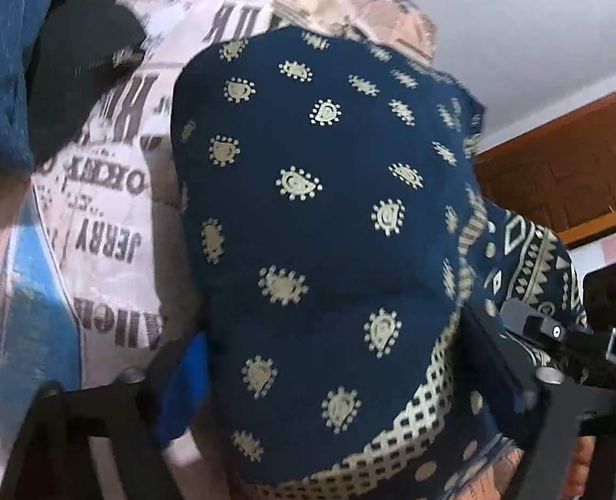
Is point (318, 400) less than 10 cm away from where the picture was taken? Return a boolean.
True
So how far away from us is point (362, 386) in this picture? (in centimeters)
Around 8.2 cm.
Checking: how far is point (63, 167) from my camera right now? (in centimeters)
Around 12.2 cm.
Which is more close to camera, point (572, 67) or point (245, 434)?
Point (245, 434).
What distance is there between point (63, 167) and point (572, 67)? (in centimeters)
Around 218.6 cm.
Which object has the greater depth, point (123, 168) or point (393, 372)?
Point (123, 168).
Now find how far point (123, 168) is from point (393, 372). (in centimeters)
Around 14.5 cm.
